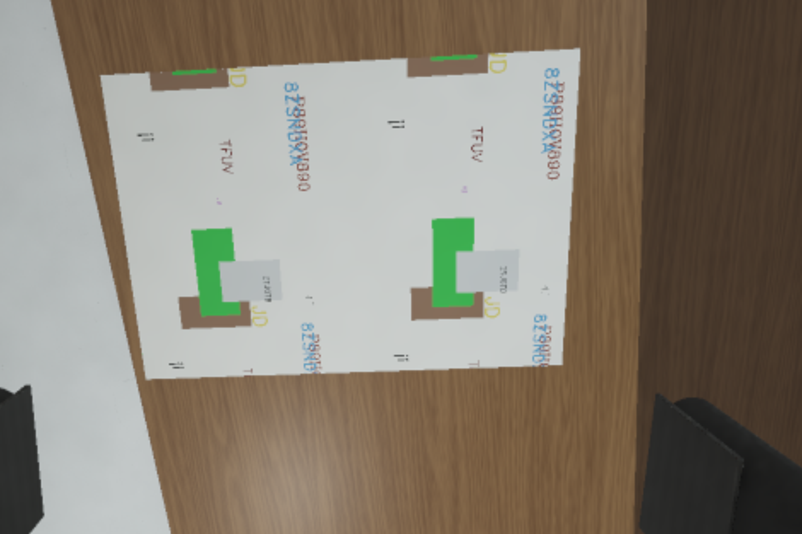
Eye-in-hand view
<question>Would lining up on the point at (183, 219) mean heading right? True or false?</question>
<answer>false</answer>
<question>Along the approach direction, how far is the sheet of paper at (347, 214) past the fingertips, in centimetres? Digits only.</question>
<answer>29.9</answer>
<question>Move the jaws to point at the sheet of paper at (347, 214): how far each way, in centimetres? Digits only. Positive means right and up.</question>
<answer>(0.3, 0.4)</answer>
